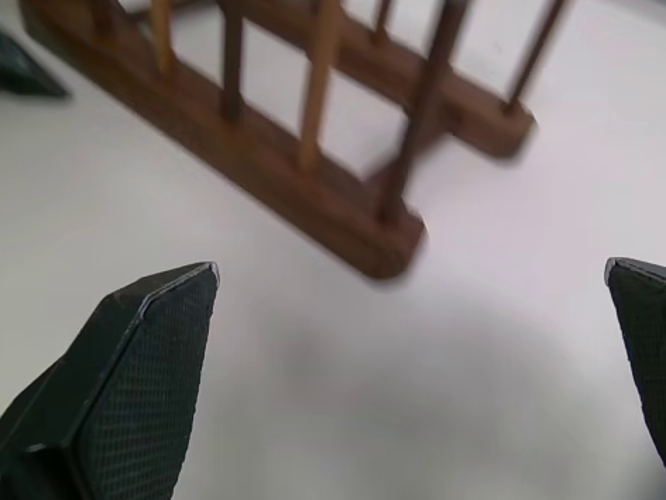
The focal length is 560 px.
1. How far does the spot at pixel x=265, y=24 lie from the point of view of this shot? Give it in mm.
Maybe 294 millimeters.
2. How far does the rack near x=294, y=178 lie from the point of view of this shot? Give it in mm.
Maybe 197 millimeters.
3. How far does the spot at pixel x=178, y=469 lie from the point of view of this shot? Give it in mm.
Maybe 84 millimeters.
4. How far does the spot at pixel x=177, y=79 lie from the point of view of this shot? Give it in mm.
Maybe 222 millimeters.
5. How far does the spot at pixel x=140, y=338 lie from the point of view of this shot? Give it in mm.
Maybe 71 millimeters.
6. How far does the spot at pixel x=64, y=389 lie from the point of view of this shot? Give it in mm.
Maybe 63 millimeters.
